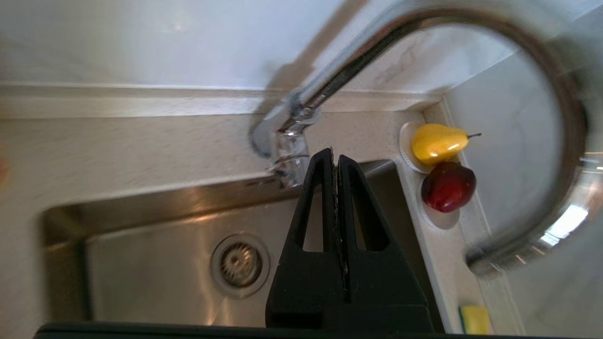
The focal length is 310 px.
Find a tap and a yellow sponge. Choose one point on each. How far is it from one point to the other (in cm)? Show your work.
Tap: pixel (503, 18), depth ~ 17.9 cm
Yellow sponge: pixel (474, 313), depth ~ 51.9 cm
Difference across the image ~ 37.6 cm
Depth difference = 51.9 - 17.9 = 34.0 cm
Total distance = sqrt(difference across the image**2 + depth difference**2) = sqrt(37.6**2 + 34.0**2) = 50.7 cm
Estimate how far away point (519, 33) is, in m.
0.174
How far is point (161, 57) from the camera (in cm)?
28.9
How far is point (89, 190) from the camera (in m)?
0.317
